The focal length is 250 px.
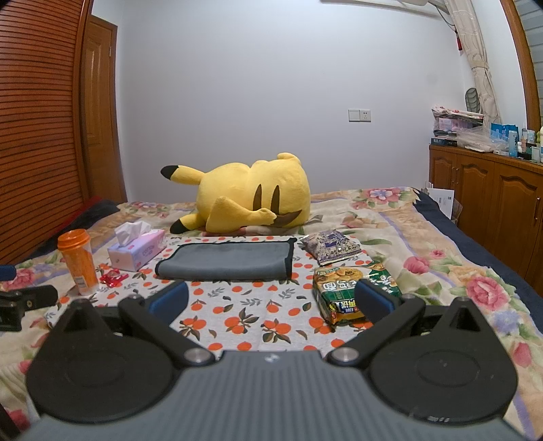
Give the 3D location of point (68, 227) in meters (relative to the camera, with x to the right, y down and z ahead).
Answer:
(-0.815, 0.021, 0.756)

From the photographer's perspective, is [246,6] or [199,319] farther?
[246,6]

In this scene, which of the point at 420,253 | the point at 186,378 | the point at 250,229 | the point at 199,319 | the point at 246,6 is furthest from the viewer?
the point at 246,6

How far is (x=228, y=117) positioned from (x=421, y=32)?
1.79 metres

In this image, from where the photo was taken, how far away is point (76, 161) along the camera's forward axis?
862mm

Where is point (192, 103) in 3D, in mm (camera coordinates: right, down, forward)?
(-618, -917, 1722)

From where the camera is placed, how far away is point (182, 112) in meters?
1.75

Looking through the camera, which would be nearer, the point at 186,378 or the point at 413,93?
the point at 186,378

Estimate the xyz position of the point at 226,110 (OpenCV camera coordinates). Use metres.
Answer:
(-0.342, -0.833, 1.729)

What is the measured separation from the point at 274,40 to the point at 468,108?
166.4cm

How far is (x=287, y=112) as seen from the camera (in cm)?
170.8

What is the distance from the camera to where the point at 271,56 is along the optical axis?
1575mm

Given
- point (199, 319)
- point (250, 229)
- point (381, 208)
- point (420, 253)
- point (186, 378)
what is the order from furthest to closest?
1. point (381, 208)
2. point (250, 229)
3. point (420, 253)
4. point (199, 319)
5. point (186, 378)

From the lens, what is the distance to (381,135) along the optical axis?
5.557ft

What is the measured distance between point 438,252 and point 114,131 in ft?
7.60

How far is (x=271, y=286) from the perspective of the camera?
47.6 centimetres

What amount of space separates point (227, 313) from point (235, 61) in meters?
1.83

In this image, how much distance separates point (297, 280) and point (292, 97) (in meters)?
1.56

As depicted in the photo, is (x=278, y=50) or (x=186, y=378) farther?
(x=278, y=50)

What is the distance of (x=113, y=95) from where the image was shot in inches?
64.50

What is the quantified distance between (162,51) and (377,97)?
5.790 ft

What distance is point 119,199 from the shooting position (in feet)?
6.13

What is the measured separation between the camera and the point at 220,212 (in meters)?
0.73
